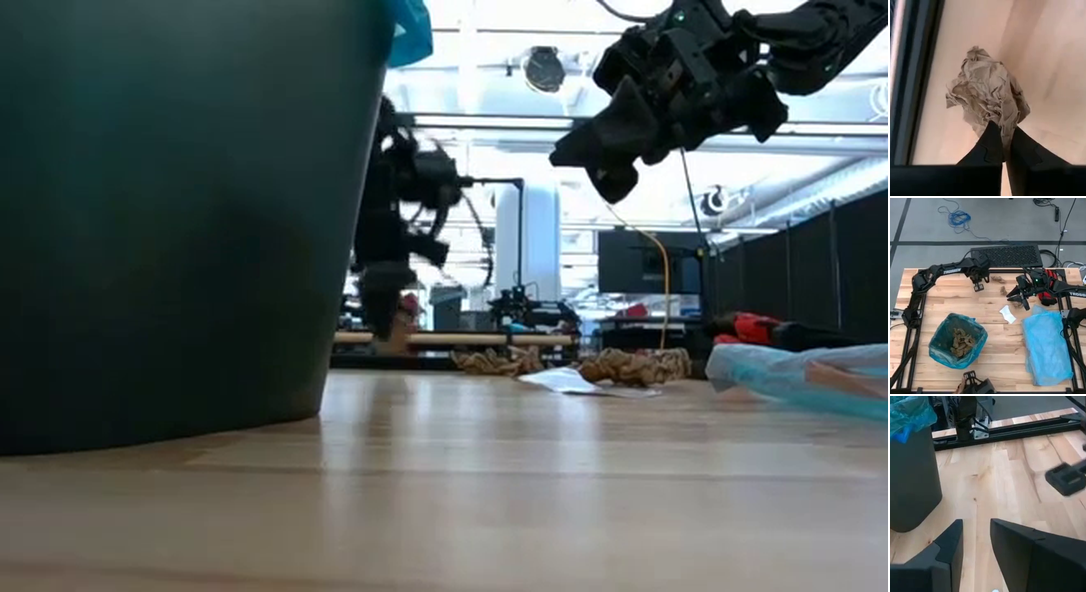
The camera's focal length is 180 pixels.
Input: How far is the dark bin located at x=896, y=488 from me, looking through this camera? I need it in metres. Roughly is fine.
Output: 0.29 m.
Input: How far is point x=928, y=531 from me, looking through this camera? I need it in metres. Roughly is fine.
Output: 0.36 m.
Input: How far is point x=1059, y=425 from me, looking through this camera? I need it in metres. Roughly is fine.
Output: 0.61 m.
